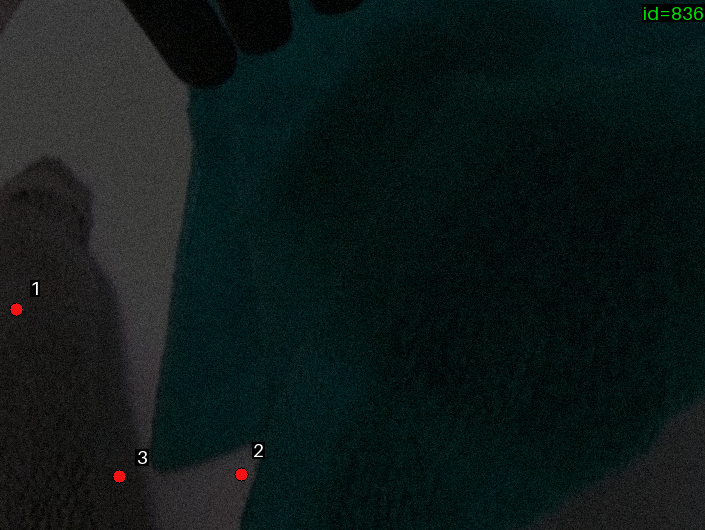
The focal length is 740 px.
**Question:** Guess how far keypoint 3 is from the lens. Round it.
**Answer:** 22 cm

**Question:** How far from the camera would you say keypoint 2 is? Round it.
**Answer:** 20 cm

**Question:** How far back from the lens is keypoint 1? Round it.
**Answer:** 25 cm

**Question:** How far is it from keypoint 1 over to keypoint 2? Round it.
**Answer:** 10 cm

